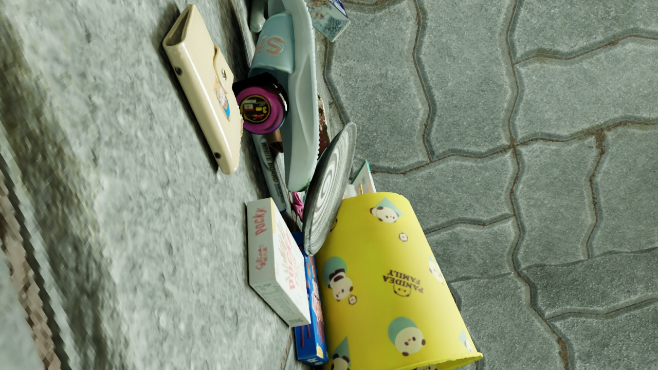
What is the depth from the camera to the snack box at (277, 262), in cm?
49.5
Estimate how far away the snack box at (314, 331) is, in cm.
61.0
